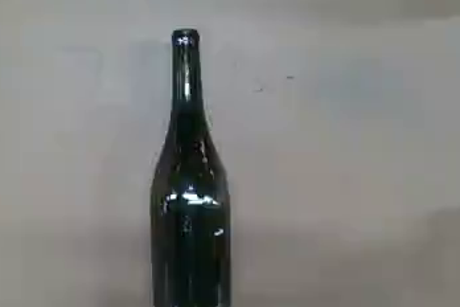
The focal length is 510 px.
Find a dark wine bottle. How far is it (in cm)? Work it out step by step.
Location: (191, 230)
Endpoints: (153, 173), (225, 173)
Apparent span = 225 − 153 = 72 px
Actual span ≈ 7.4 cm
Depth = focal length × actual span / apparent span = 510 × 7.4 / 72 = 52.4 cm
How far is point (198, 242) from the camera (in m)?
0.518
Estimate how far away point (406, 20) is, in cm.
56.3
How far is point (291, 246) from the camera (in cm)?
60.2
